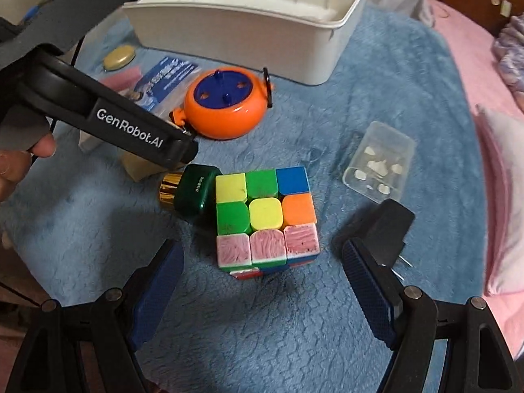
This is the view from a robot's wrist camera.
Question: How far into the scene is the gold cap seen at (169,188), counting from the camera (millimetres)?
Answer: It's 170 millimetres away.

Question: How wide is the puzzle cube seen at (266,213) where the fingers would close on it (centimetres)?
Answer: Close to 1.8 centimetres.

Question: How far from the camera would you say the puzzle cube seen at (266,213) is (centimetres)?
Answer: I'd estimate 13.5 centimetres.

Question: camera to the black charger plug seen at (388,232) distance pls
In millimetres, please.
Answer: That's 155 millimetres.

